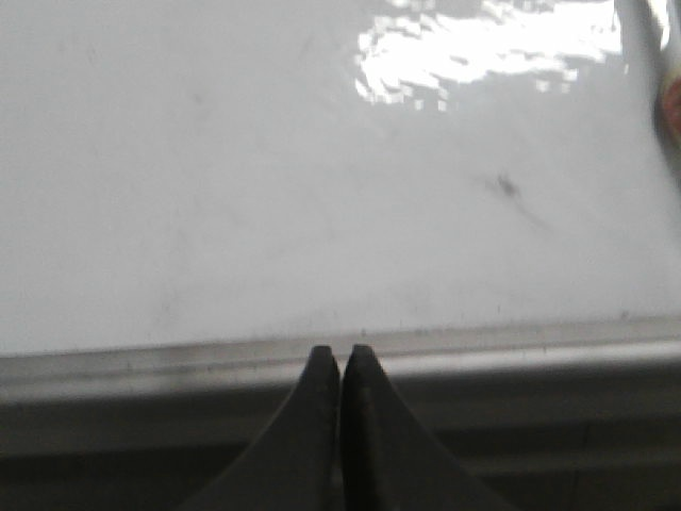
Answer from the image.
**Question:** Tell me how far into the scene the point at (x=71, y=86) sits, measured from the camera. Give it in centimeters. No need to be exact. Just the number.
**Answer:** 23

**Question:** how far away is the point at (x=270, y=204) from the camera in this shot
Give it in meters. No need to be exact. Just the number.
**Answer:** 0.22

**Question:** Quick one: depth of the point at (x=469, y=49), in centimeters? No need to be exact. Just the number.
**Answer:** 24

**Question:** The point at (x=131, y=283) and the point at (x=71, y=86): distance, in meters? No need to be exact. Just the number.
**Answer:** 0.09

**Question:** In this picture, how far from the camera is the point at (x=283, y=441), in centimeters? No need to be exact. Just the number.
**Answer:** 8

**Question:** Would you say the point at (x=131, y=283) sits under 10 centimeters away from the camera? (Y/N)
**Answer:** N

